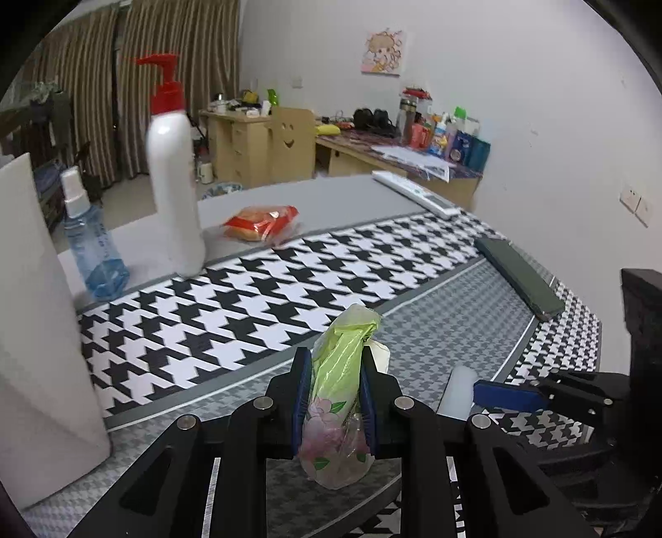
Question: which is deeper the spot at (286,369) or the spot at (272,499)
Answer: The spot at (286,369) is the more distant one.

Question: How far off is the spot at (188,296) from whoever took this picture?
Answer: 196 mm from the camera.

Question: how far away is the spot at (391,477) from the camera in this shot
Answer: It's about 106 mm away.

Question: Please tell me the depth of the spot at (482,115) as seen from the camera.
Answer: Approximately 818 mm.

